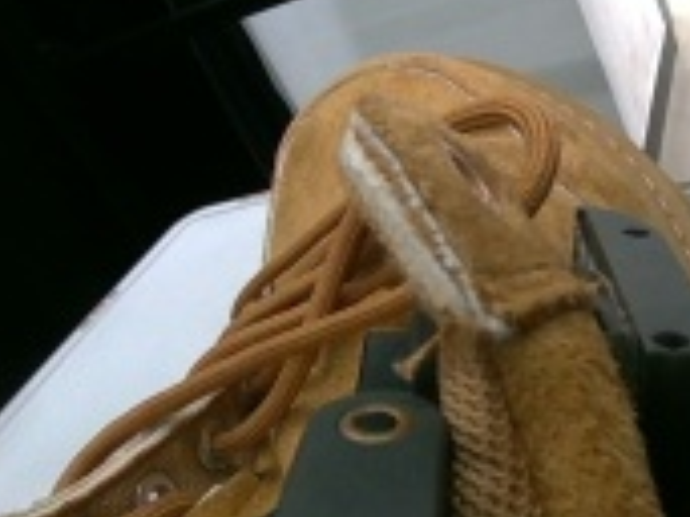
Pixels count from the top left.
(1) Work out how far point (429, 224) is from the camera's viewpoint.
Solution: 9.6 cm
(2) As seen in the photo, which lies farther from the camera: point (687, 442) or point (546, 54)?
Solution: Point (546, 54)
(3) Based on this photo, what's the distance between point (385, 466) and point (312, 50)?
Solution: 194.9 cm
(4) How far away from the viewer does point (115, 208) sit?
Solution: 164.1 cm
(5) Need depth of point (2, 478) from the camera.
Solution: 41.3 cm
(6) So how far away from us is point (385, 466) in this picture?
Solution: 7.0 cm
